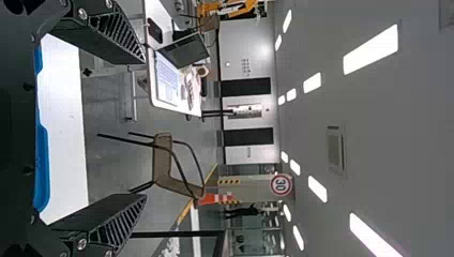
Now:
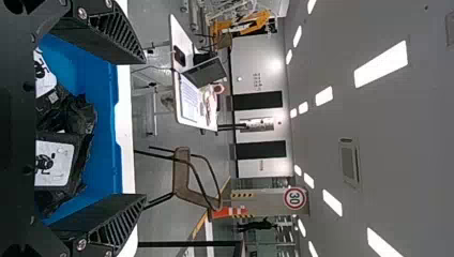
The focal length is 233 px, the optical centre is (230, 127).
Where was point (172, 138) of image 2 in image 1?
[155, 124]
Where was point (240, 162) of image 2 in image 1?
[227, 149]
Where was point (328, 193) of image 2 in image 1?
[313, 179]
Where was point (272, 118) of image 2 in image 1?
[260, 105]
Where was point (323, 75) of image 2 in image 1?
[313, 61]
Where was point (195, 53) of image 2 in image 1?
[175, 30]
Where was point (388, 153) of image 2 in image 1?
[374, 141]
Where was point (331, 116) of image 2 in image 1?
[319, 103]
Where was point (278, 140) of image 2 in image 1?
[266, 127]
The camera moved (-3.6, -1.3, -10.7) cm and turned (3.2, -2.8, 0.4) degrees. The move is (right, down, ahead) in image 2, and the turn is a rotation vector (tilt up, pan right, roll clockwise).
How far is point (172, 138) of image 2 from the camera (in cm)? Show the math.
Same point in image 1: (155, 124)
Lens distortion: small
With the camera's turn undone = (155, 124) rotated by (-3.2, 2.8, -0.4) degrees = (167, 137)
Disparity in x = 167 - 172 = -5 px, too small to triangulate
Depth by eye ≈ 313.3 cm
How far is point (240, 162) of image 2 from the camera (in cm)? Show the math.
Same point in image 1: (227, 149)
Lens distortion: small
With the camera's turn undone = (227, 149) rotated by (-3.2, 2.8, -0.4) degrees = (239, 162)
Disparity in x = 239 - 240 = -1 px, too small to triangulate
Depth by eye ≈ 935.8 cm
